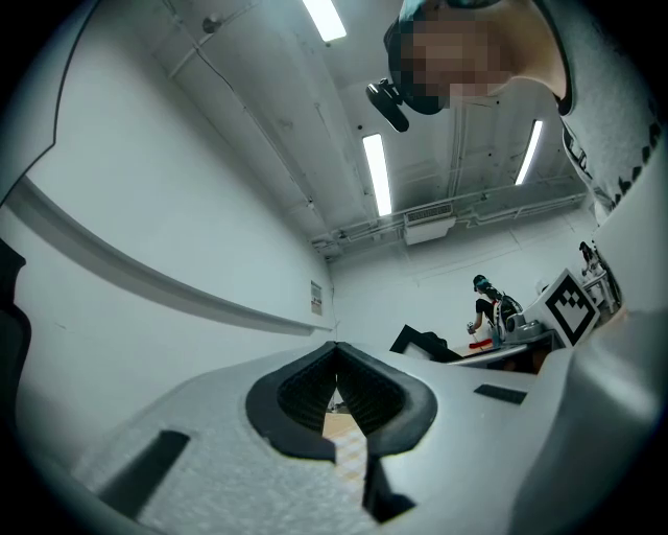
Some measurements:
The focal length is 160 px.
the point at (259,336)/the point at (458,185) farther from lens - The point at (458,185)
the point at (404,307) depth estimate - 276 cm
more distant of the point at (336,183) / the point at (312,245) - The point at (312,245)
camera-to-point at (420,177) distance - 234 cm
Distance (the point at (414,170), the point at (420,177)) - 18 cm
